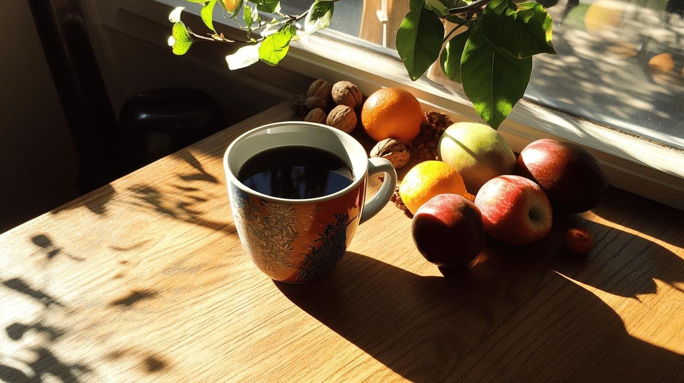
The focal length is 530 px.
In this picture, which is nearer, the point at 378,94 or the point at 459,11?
the point at 459,11

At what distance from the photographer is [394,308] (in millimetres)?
590

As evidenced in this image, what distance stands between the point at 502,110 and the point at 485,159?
1.25 feet

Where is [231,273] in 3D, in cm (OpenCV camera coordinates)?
(-13, 10, 62)

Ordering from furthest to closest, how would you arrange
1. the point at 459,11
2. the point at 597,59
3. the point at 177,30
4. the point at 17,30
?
the point at 17,30 > the point at 597,59 > the point at 177,30 > the point at 459,11

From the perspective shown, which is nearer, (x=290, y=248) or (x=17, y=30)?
(x=290, y=248)

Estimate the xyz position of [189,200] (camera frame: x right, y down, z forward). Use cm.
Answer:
(-21, 1, 73)

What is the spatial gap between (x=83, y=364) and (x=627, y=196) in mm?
733

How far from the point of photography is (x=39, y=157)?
1.37 metres

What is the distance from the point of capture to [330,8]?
0.41 m

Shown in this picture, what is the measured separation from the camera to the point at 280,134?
594mm

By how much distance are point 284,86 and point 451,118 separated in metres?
0.36

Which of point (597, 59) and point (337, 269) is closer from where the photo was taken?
point (337, 269)

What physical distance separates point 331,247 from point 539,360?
24 centimetres

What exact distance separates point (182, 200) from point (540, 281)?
1.57 feet

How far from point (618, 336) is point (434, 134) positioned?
39 cm

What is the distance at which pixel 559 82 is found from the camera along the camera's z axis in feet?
2.76

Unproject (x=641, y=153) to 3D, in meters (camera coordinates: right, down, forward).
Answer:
(0.43, -0.05, 0.75)

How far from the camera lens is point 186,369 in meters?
0.52

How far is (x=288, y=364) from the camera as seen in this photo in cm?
52

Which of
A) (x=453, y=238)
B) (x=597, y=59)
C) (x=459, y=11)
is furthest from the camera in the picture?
(x=597, y=59)

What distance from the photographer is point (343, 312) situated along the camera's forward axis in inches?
23.0

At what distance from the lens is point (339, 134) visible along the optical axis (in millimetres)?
582
